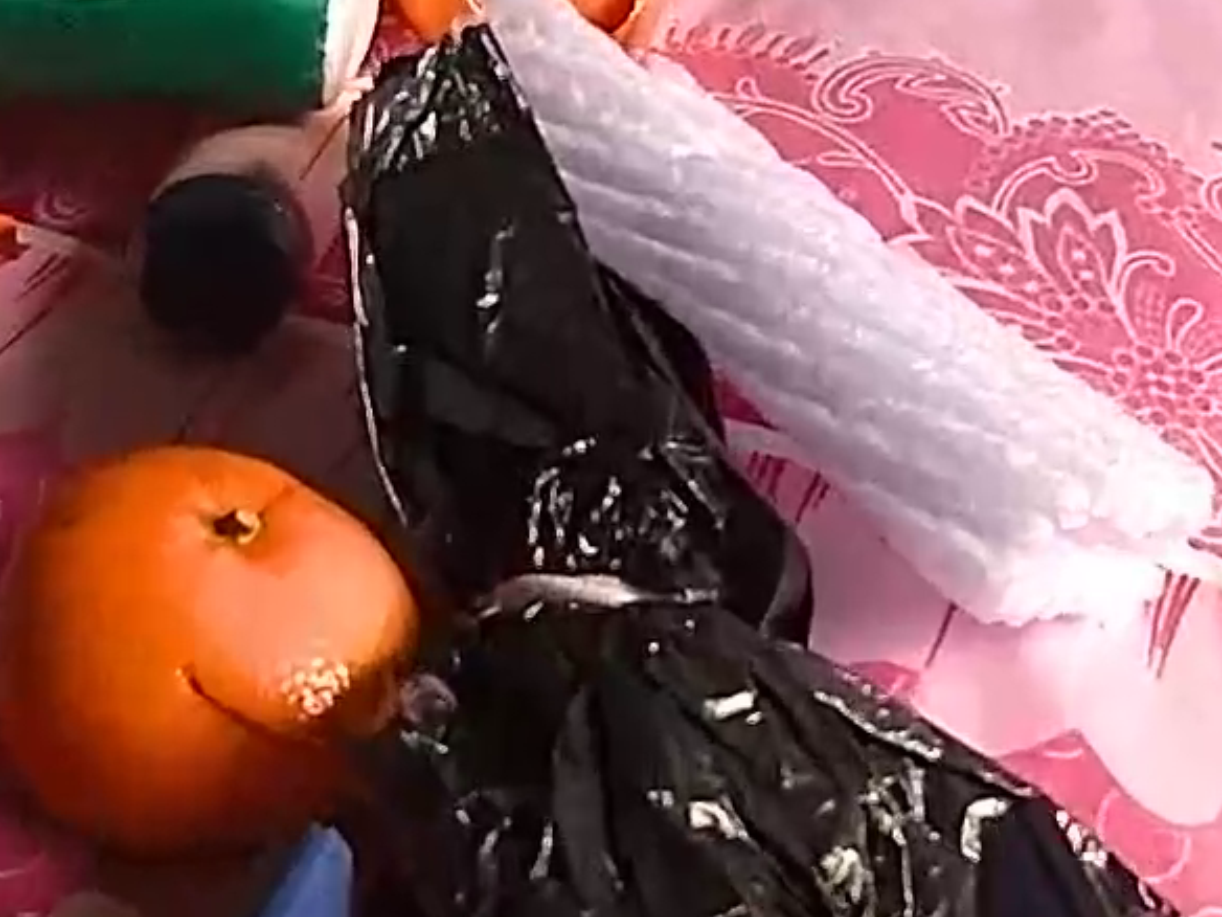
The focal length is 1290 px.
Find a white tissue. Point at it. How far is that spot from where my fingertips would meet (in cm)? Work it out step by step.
Where the fingertips would meet: at (674, 872), depth ≈ 12.9 cm
White tissue: at (1017, 486), depth ≈ 16.4 cm
Forward = object depth - fingertip depth = 16.4 - 12.9 = 3.5 cm
Right of the fingertips ≈ 4.5 cm
Down from the fingertips ≈ -4.0 cm
Straight-line distance = sqrt(forward^2 + right^2 + down^2) = sqrt(3.5^2 + 4.5^2 + (-4.0)^2) = 7.0 cm
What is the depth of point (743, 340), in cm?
18.3
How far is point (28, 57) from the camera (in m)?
0.214
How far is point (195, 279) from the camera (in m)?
0.216
